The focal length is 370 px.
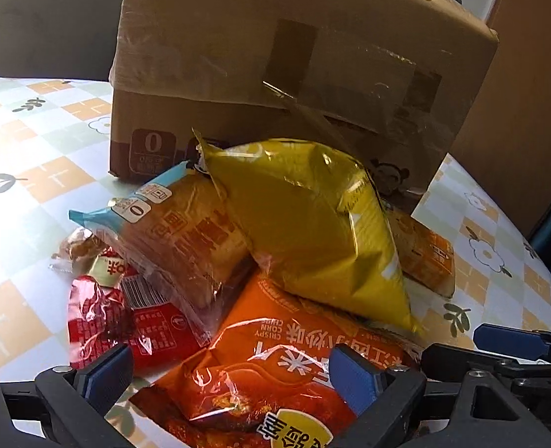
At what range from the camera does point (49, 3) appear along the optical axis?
0.844m

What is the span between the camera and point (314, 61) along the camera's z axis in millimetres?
246

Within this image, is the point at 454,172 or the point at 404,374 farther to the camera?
the point at 454,172

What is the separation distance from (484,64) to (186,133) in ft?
0.800

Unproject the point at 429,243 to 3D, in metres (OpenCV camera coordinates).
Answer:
(0.129, 0.014, 0.291)

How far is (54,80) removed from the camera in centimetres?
42.8

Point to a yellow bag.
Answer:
[311,230]

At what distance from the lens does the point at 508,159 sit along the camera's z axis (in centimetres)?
64.5

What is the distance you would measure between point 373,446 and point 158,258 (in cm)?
15.6

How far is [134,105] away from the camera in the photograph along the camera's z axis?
25.2cm

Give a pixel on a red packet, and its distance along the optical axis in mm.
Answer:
(109, 318), 182 mm

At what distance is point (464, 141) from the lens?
26.67 inches

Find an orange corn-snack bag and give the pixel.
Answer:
(277, 373)

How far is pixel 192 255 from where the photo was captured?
0.199 metres

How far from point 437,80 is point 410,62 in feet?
0.090

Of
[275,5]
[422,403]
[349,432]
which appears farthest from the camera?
[275,5]

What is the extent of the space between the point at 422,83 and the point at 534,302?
318 mm

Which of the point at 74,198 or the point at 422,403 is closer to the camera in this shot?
the point at 422,403

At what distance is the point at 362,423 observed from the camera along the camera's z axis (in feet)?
0.229

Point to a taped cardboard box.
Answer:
(286, 52)

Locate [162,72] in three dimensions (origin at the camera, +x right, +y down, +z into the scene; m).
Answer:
(-0.076, -0.108, 0.237)
